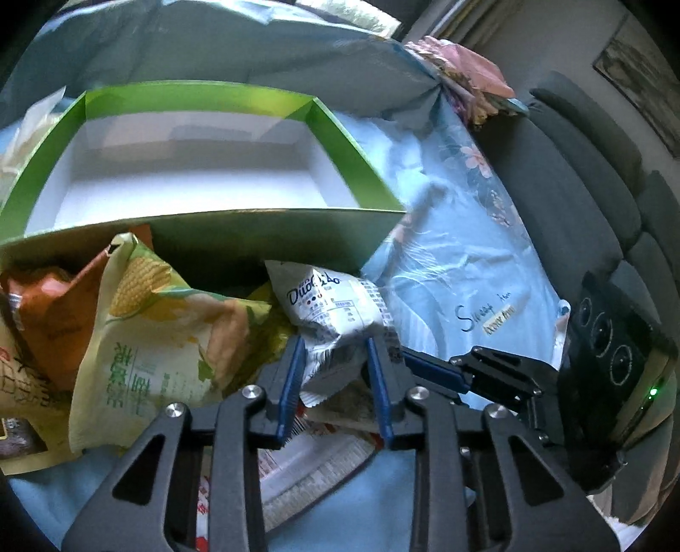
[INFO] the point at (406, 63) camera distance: 0.485 meters
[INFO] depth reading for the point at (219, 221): 0.107 meters
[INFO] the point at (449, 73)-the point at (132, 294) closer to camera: the point at (132, 294)
